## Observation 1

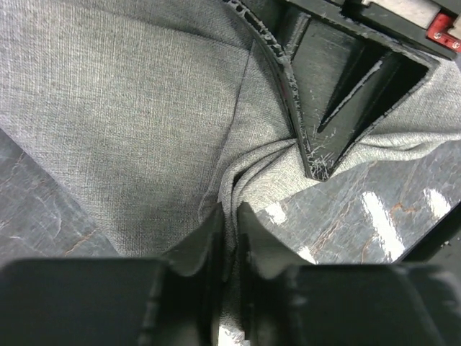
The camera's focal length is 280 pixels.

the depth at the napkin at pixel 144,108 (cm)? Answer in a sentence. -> From where the picture was taken, the napkin at pixel 144,108 is about 14.5 cm away.
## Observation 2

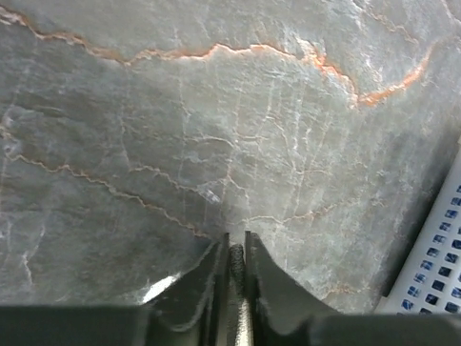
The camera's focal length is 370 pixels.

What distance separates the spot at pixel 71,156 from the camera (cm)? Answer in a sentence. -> The camera sees the spot at pixel 71,156 at a depth of 10.7 cm.
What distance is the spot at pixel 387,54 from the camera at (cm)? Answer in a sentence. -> The spot at pixel 387,54 lies at roughly 19.8 cm from the camera.
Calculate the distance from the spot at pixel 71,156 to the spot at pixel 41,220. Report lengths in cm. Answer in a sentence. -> As the crow flies, the spot at pixel 71,156 to the spot at pixel 41,220 is 2.0 cm.
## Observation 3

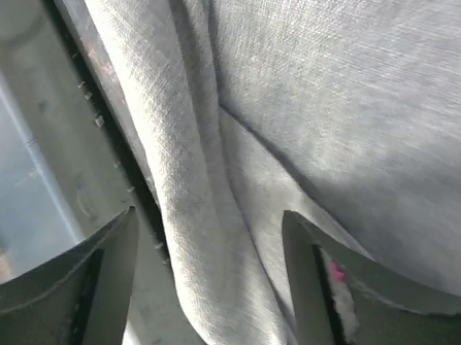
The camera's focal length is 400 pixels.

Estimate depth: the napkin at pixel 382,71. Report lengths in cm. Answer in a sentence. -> In this image, the depth of the napkin at pixel 382,71 is roughly 12.6 cm.
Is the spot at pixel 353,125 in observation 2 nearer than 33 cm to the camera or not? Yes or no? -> Yes
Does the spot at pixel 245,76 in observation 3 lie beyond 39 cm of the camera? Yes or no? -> No
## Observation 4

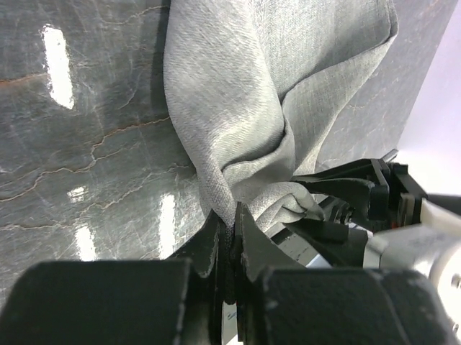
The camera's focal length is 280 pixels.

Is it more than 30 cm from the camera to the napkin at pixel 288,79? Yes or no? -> No
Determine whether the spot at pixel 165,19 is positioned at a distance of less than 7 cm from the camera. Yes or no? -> No
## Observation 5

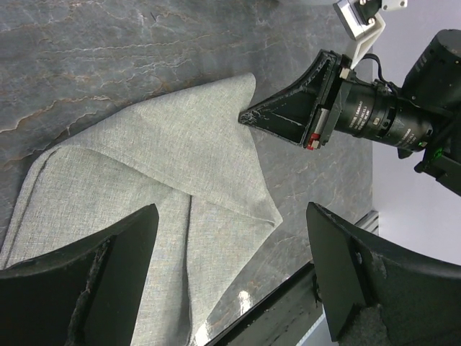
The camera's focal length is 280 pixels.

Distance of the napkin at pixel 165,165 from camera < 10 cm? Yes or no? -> No
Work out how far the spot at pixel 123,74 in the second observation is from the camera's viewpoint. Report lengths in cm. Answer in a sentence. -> The photo places the spot at pixel 123,74 in the second observation at a depth of 11.1 cm.
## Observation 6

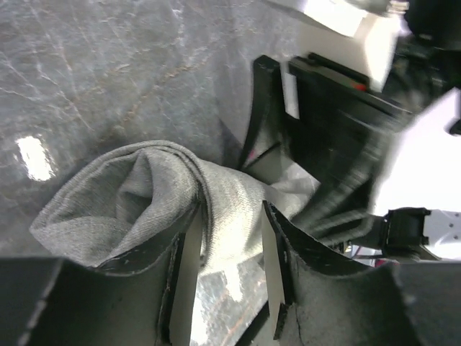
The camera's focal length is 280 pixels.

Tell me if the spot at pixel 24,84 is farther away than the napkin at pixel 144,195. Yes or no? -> No
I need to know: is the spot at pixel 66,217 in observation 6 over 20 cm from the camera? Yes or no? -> No
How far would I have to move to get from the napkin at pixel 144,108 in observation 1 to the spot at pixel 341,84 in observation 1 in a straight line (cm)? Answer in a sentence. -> As the crow flies, the napkin at pixel 144,108 in observation 1 to the spot at pixel 341,84 in observation 1 is 9.7 cm.
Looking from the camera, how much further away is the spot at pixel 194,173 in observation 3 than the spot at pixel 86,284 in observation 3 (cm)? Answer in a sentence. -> The distance from the camera to the spot at pixel 194,173 in observation 3 minus the distance to the spot at pixel 86,284 in observation 3 comes out to 7.3 cm.
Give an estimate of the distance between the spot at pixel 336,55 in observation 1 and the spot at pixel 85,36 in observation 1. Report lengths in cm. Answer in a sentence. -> The estimated distance from the spot at pixel 85,36 in observation 1 to the spot at pixel 336,55 in observation 1 is 11.4 cm.
